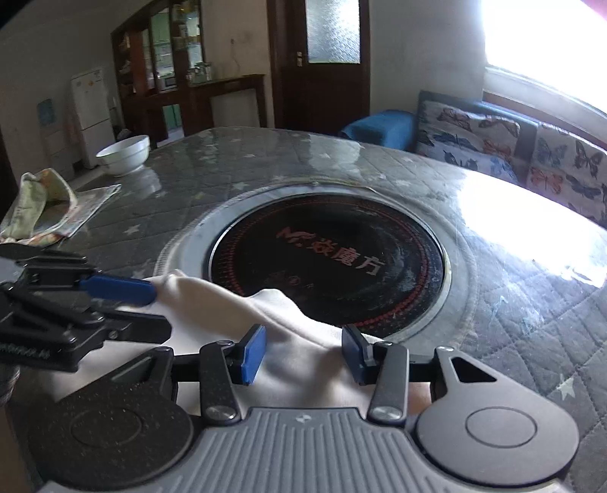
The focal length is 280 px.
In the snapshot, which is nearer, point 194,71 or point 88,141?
point 194,71

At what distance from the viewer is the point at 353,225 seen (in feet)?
0.992

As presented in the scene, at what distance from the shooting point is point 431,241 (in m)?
0.278

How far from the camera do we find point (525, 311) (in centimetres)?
19.2

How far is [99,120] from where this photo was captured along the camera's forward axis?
2.716 m

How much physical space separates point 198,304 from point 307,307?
0.083 m

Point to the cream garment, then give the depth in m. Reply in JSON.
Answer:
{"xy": [228, 303], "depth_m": 0.183}

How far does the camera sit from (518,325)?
0.182 meters

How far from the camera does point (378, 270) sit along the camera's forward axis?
24.7 cm

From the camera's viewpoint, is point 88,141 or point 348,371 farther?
point 88,141

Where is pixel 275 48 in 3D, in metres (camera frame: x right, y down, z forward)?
(-0.228, -1.747, 1.796)

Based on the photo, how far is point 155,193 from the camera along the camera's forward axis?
391 millimetres

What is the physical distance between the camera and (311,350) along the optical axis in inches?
6.13

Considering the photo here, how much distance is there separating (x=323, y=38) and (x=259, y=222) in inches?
93.79

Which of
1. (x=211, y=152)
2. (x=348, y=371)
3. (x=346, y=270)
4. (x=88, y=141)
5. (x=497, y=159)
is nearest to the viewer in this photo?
(x=348, y=371)

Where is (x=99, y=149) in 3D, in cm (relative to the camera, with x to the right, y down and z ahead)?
(-284.2, -156.7, 290.8)

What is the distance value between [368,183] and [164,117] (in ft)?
13.120

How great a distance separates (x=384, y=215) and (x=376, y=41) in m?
1.827
